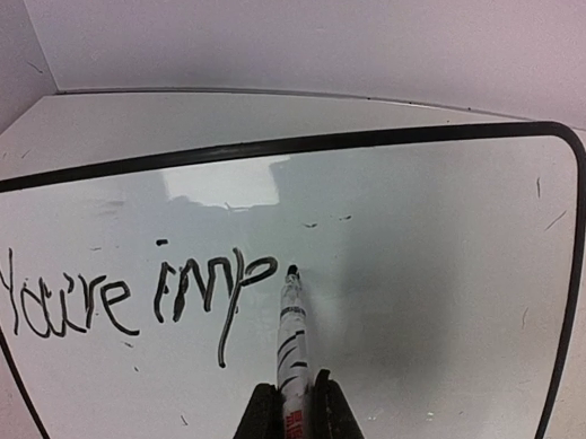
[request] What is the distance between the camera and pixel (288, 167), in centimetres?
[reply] I'd estimate 14.0 centimetres.
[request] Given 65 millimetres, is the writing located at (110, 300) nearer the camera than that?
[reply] no
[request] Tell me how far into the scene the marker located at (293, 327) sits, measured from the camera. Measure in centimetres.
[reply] Roughly 11.8 centimetres.
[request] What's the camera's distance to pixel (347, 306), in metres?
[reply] 0.153 metres.
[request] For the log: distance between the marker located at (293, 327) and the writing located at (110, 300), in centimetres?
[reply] Best guess: 9.0 centimetres.
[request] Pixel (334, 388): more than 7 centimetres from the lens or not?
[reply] yes
